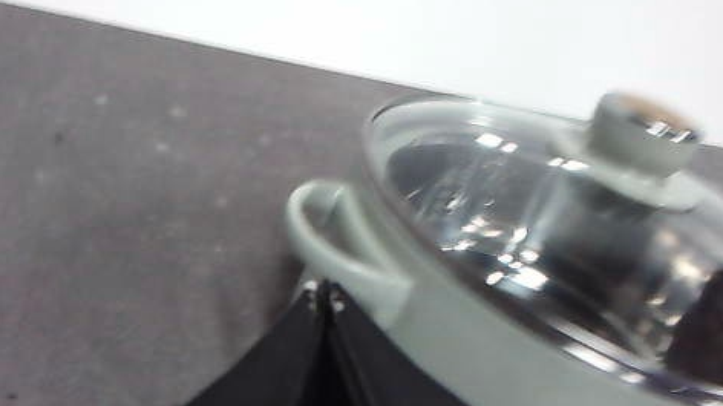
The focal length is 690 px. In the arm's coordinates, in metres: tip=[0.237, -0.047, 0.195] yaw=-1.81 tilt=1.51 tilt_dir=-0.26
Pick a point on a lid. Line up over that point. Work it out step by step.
Lid: pixel (665, 299)
Where the gripper would land: below the image
Error right in the image ≈ 0.228 m
Error up in the image ≈ 0.219 m
Image right, in the arm's axes = (cos(yaw), sin(yaw)) = (cos(-1.81), sin(-1.81)) = (-0.237, -0.972)
Image up, in the arm's axes = (-sin(yaw), cos(yaw)) = (0.972, -0.237)
Move = error right * image right + error up * image up = 0.228 * (-0.237, -0.972) + 0.219 * (0.972, -0.237) = (0.159, -0.274) m
Goal = tip + move = (0.237, -0.047) + (0.159, -0.274) = (0.396, -0.321) m
Distance to move = sqrt(0.159^2 + (-0.274)^2) = 0.317 m
Lined up already (within 0.02 m)? 0.317 >= 0.02, so no
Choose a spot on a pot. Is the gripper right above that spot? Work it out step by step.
Pot: pixel (555, 276)
Where the gripper would land: below the image
Error right in the image ≈ 0.175 m
Error up in the image ≈ 0.241 m
Image right, in the arm's axes = (cos(yaw), sin(yaw)) = (cos(-1.81), sin(-1.81)) = (-0.237, -0.972)
Image up, in the arm's axes = (-sin(yaw), cos(yaw)) = (0.972, -0.237)
Move = error right * image right + error up * image up = 0.175 * (-0.237, -0.972) + 0.241 * (0.972, -0.237) = (0.193, -0.227) m
Goal = tip + move = (0.237, -0.047) + (0.193, -0.227) = (0.430, -0.274) m
Distance to move = sqrt(0.193^2 + (-0.227)^2) = 0.298 m
Lined up (within 0.02 m)? 0.298 >= 0.02, so no
